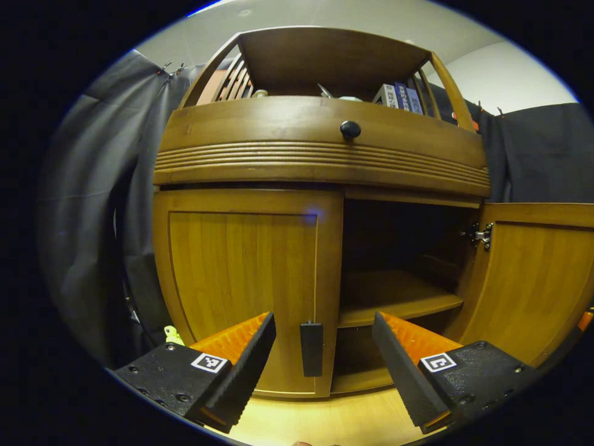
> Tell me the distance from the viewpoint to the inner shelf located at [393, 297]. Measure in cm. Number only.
33.1
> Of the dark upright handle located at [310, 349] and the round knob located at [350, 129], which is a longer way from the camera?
dark upright handle
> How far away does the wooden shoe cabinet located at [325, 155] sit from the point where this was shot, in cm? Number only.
22.7
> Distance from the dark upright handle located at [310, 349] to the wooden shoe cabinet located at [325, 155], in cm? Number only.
31.1
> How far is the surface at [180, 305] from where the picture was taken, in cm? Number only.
24.4
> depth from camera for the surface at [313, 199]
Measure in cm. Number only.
23.5
